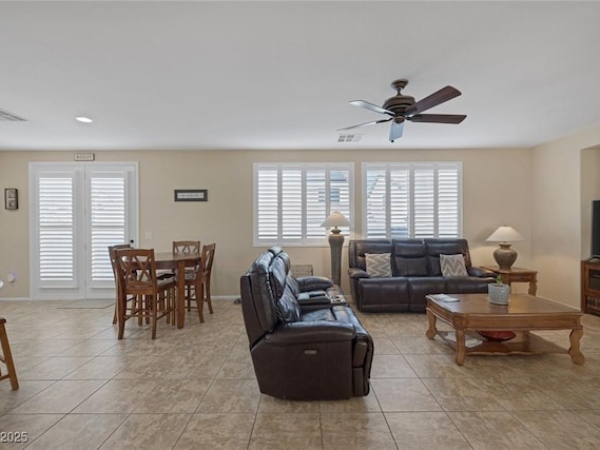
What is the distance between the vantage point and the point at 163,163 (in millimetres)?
5561

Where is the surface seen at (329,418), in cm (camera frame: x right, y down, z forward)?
(21, 134, 210)

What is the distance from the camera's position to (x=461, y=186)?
549 centimetres

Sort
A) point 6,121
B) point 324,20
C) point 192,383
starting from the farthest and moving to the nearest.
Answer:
point 6,121, point 192,383, point 324,20

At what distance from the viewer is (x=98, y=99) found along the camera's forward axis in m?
3.26

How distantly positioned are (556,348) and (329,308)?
2.21m

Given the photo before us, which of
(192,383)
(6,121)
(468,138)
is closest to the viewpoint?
(192,383)

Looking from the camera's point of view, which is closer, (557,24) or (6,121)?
(557,24)

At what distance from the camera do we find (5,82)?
2.86 meters

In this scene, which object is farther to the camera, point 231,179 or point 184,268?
point 231,179

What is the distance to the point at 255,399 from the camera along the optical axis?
2357 millimetres

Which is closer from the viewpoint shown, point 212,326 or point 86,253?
point 212,326

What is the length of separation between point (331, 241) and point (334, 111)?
222cm

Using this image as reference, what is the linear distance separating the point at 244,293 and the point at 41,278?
526 cm

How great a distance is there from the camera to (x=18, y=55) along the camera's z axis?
2.41 metres

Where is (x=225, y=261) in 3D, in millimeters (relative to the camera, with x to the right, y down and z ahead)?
(-1351, 668, 5543)

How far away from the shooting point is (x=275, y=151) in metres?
5.54

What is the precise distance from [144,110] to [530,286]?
5.98m

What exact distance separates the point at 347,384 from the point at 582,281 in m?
4.34

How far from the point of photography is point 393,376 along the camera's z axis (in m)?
2.66

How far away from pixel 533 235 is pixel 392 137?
3.96 meters

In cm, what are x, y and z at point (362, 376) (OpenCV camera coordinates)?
(48, 116, 232)

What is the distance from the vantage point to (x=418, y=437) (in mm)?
1918
